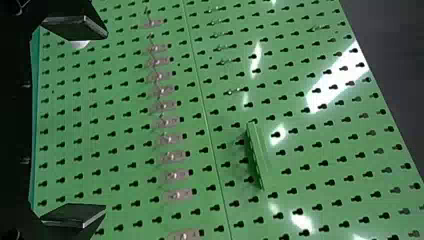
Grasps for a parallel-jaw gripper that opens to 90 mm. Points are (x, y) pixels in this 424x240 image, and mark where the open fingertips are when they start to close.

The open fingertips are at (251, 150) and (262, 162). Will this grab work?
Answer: No

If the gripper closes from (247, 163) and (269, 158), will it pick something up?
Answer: Yes

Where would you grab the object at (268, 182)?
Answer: [[249, 158], [265, 154]]

